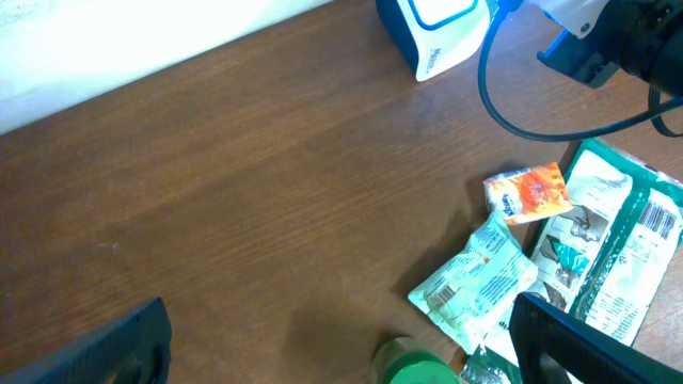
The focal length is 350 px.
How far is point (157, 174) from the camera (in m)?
0.384
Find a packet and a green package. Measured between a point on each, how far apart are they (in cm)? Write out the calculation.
Packet: pixel (465, 294), depth ≈ 34.0 cm
Green package: pixel (605, 245), depth ≈ 36.3 cm
Difference across the image ≈ 16.4 cm
Depth difference = 36.3 − 34.0 = 2.3 cm
Distance = √(difference across the image² + depth difference²) = √(16.4² + 2.3²) = 16.6 cm
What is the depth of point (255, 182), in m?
0.384
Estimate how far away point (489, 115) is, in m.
0.405
